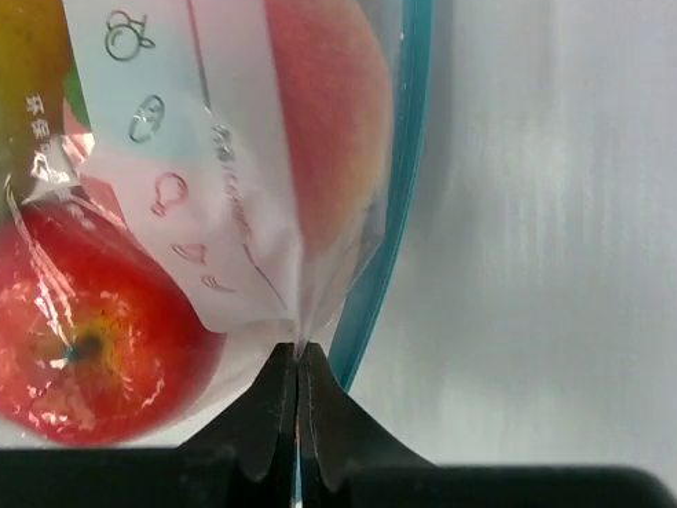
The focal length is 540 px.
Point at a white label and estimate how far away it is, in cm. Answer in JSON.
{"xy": [169, 32], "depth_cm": 10.5}
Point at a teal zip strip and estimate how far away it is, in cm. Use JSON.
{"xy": [365, 300], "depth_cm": 17.4}
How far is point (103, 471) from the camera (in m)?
0.034
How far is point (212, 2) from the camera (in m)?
0.103
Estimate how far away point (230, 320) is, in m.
0.141
